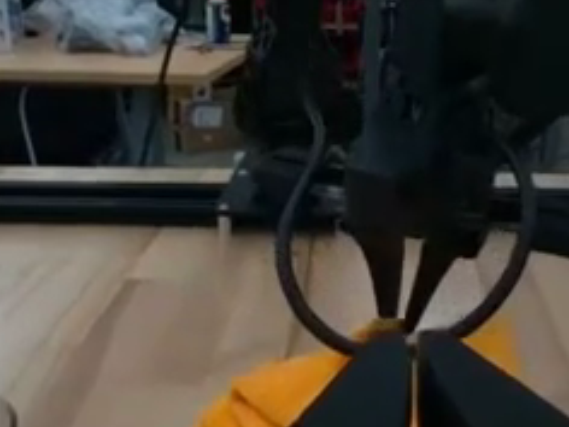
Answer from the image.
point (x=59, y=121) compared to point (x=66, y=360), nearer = point (x=66, y=360)
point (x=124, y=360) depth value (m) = 0.504
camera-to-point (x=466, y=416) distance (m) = 0.076
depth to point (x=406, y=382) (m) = 0.085
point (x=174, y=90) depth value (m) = 1.873
